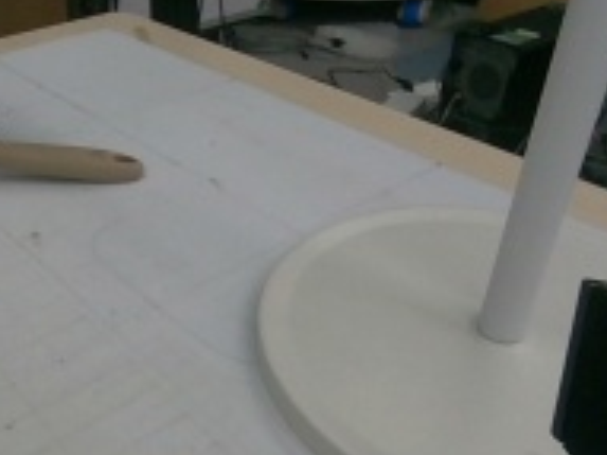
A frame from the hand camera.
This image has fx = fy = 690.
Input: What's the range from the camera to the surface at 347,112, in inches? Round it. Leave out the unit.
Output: 22
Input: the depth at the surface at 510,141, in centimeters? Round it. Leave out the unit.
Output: 174
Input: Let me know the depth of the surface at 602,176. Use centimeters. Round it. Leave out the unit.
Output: 176
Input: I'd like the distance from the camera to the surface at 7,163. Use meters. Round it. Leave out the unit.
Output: 0.41
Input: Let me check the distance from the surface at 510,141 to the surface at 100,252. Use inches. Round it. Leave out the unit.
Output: 59
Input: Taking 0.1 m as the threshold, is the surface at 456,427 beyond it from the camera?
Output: yes
